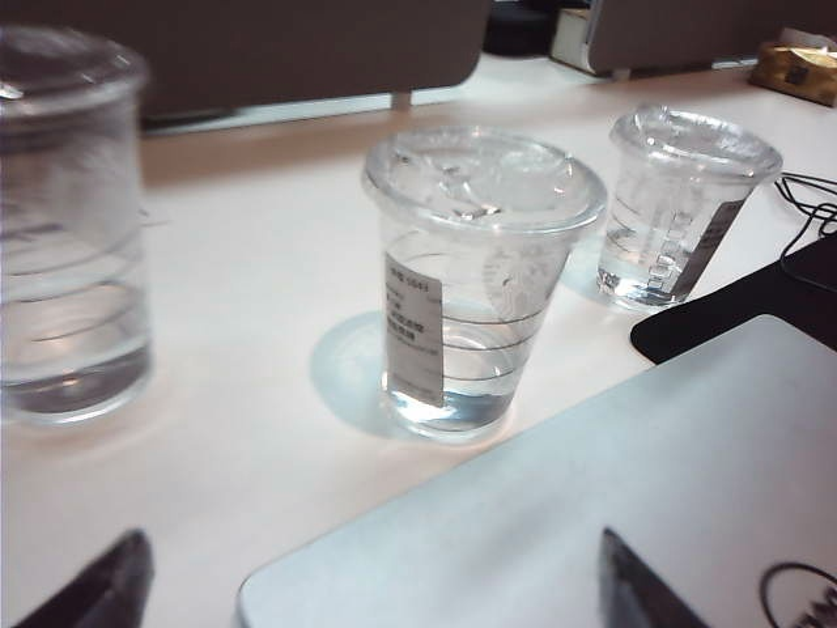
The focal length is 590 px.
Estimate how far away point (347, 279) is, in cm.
38.4
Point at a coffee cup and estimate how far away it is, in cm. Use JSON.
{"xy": [479, 281], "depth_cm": 21.6}
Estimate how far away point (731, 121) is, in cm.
80.3
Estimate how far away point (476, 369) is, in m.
0.25
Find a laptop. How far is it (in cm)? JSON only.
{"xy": [628, 497], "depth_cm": 23.8}
